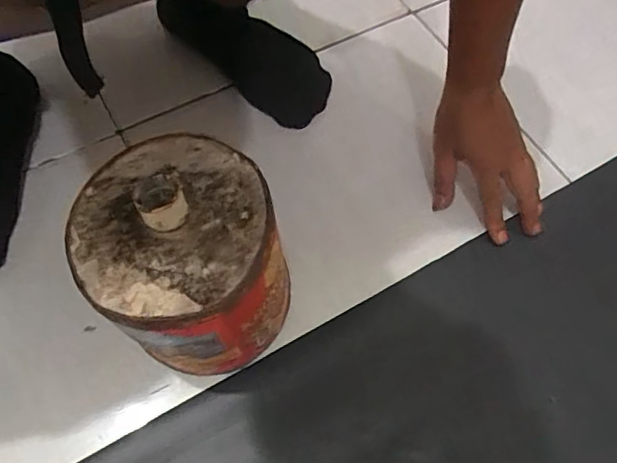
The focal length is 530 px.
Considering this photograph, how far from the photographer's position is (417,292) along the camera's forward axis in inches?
19.79

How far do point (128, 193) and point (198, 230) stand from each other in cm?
5.9

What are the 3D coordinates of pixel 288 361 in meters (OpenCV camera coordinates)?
(-0.019, 0.119, 0.487)

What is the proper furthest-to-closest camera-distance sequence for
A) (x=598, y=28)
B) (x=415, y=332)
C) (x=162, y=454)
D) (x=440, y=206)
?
1. (x=598, y=28)
2. (x=440, y=206)
3. (x=415, y=332)
4. (x=162, y=454)

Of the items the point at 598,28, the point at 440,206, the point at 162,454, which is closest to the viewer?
the point at 162,454

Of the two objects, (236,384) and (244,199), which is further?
(236,384)

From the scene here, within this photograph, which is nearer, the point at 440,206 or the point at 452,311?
the point at 452,311

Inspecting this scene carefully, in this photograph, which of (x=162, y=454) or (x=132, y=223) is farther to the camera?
(x=162, y=454)

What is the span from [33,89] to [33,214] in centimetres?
14.4

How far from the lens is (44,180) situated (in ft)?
1.842

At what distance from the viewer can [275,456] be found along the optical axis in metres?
0.453

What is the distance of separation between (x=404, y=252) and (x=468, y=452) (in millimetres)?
190

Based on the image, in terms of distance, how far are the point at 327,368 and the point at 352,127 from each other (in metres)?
0.276

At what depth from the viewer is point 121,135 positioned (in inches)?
22.92

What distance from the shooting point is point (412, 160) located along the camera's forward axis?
23.22 inches

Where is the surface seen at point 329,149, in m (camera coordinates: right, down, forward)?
(0.023, -0.092, 0.593)

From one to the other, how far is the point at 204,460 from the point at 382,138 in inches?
14.99

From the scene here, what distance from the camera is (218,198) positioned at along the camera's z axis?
382 millimetres

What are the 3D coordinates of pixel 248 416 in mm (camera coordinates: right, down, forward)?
(-52, 161, 462)

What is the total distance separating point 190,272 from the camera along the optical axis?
0.354 metres

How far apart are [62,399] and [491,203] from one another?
0.435 metres

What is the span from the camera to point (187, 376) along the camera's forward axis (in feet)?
1.536

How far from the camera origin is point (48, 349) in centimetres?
47.6
